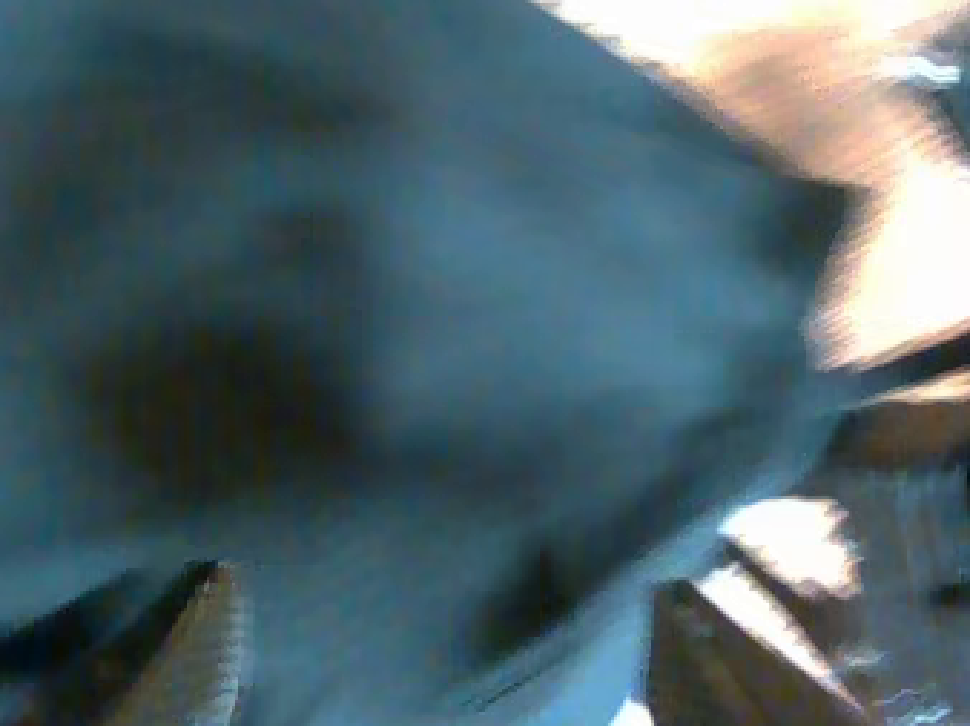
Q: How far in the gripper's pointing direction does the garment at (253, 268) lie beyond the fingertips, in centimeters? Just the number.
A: 12.5
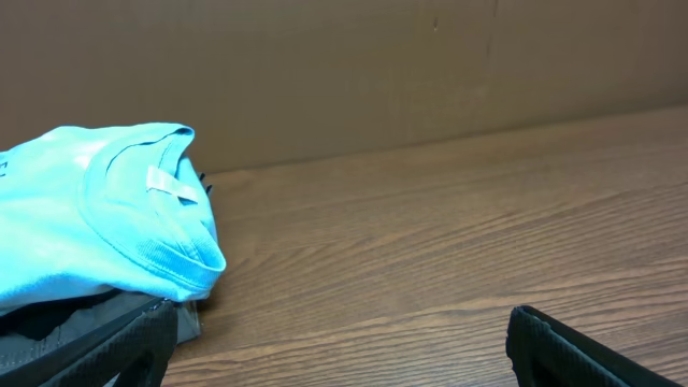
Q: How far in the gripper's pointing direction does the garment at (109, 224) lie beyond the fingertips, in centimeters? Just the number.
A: 15.0
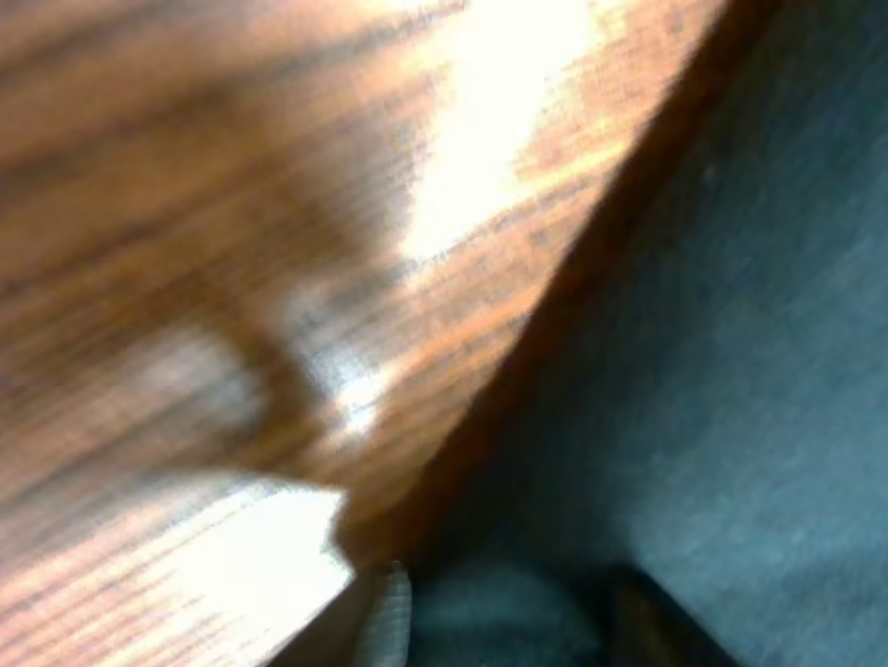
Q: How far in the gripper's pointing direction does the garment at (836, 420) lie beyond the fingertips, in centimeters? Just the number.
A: 3.4
